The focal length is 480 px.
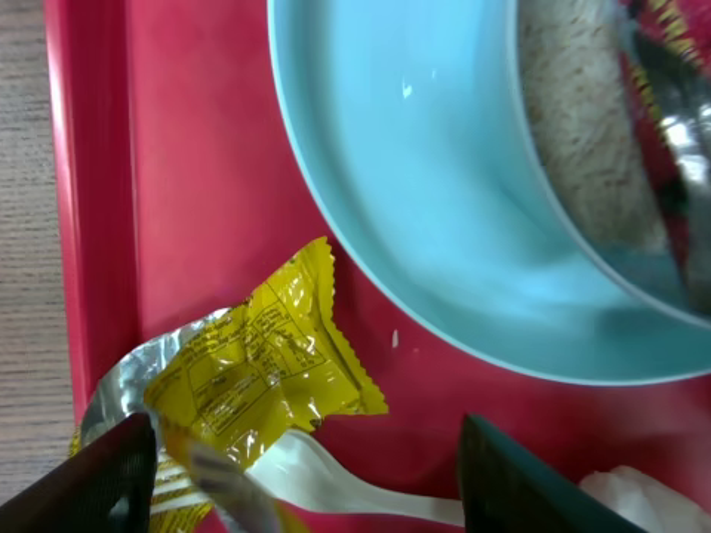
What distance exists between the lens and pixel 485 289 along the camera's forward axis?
0.472ft

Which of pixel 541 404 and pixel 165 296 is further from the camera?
pixel 541 404

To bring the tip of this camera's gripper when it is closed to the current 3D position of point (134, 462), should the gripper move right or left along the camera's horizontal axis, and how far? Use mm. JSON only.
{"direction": "left", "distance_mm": 29}

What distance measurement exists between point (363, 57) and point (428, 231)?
50mm

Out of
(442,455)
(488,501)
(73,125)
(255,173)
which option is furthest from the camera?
(442,455)

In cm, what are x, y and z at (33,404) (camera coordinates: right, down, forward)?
(-10.1, 4.4, 14.1)

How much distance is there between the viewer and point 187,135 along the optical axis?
0.426ft

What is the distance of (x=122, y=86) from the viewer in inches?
4.87

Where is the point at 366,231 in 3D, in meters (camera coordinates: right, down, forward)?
(0.003, -0.009, 0.131)

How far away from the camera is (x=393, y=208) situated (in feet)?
0.445

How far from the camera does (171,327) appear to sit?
140 mm

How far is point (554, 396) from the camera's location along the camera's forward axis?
0.523 feet

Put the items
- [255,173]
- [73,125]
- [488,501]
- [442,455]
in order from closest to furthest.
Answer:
[488,501] → [73,125] → [255,173] → [442,455]

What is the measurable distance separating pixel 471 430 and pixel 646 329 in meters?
0.084

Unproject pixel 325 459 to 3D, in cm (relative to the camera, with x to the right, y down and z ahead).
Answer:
(-1.0, 6.0, 14.8)

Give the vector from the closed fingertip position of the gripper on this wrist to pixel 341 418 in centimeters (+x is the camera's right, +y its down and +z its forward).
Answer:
(0.5, 1.4, 5.7)

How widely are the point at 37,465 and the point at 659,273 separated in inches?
7.07

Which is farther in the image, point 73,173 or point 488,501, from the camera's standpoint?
point 73,173

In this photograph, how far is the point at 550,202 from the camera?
3.66 inches

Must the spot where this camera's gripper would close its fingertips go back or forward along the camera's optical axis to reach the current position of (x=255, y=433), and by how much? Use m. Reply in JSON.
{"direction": "forward", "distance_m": 0.030}

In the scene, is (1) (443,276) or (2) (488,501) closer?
(2) (488,501)

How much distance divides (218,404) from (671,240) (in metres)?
0.106

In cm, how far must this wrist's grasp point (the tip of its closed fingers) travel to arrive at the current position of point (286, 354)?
3.5

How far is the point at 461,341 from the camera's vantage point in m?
0.129

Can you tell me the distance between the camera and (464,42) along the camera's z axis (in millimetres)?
129

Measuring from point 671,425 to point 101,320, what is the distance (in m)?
0.182

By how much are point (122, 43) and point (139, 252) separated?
5.7 centimetres
